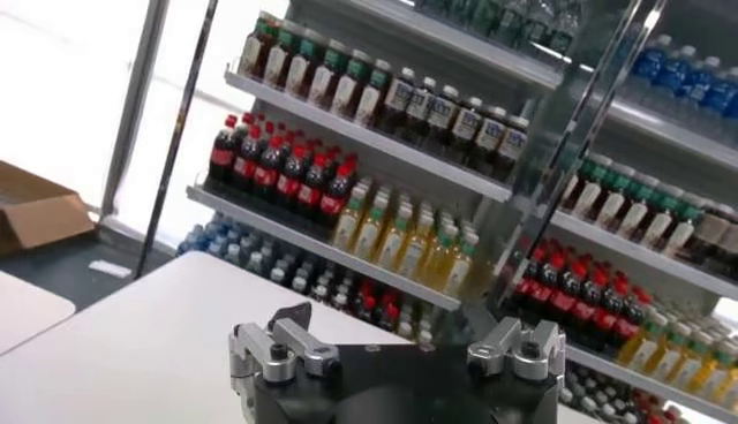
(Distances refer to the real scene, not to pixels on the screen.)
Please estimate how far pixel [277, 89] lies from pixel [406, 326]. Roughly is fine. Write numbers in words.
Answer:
eighty-one centimetres
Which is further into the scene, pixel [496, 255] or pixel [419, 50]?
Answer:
pixel [419, 50]
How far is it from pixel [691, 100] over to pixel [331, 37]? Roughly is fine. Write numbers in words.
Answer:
one hundred eight centimetres
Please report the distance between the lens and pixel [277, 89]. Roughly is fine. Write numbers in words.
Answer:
one hundred nine centimetres
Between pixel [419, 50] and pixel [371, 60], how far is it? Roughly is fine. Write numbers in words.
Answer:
twenty-eight centimetres
